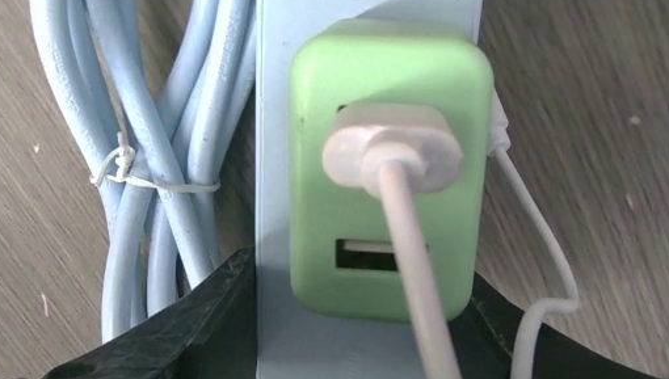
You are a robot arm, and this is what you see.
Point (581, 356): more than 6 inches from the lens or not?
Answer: No.
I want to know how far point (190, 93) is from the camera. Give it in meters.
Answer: 0.145 meters from the camera.
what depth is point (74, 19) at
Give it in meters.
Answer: Its depth is about 0.135 meters.
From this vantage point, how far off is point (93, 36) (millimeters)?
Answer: Its depth is about 144 millimeters.
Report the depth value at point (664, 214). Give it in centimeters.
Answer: Approximately 14.3 centimeters.
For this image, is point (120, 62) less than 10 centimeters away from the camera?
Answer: No.
